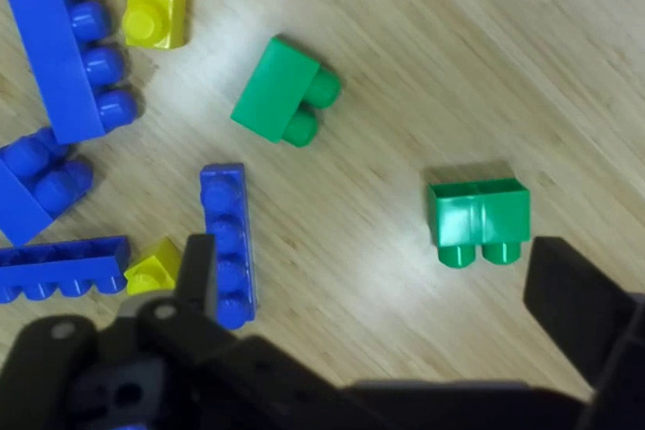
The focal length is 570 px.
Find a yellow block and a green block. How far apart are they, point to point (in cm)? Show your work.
Yellow block: pixel (155, 16), depth ≈ 36.6 cm
Green block: pixel (295, 88), depth ≈ 39.3 cm
Difference in the image plane ≈ 9.9 cm
Depth difference = 39.3 - 36.6 = 2.7 cm
Distance = sqrt(difference in the image plane^2 + depth difference^2) = sqrt(9.9^2 + 2.7^2) = 10.3 cm
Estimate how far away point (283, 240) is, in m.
0.467
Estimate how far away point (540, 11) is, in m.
0.393
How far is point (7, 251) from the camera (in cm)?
49.1
